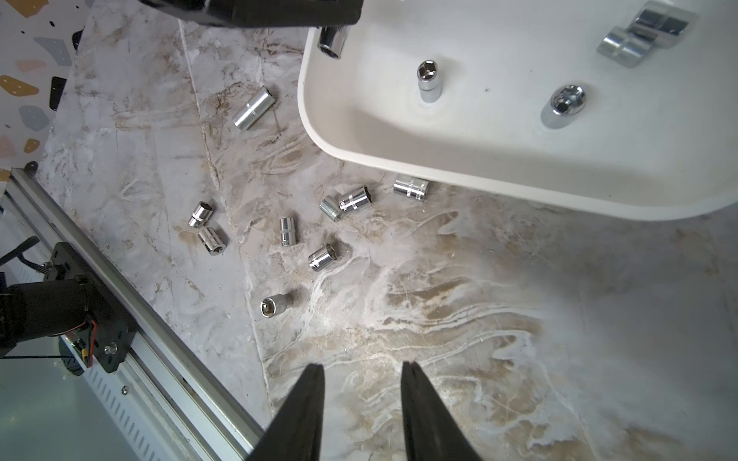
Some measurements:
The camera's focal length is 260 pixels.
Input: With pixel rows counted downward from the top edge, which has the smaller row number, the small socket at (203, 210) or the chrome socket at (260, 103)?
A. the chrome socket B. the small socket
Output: A.
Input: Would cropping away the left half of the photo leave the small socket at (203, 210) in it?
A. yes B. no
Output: B.
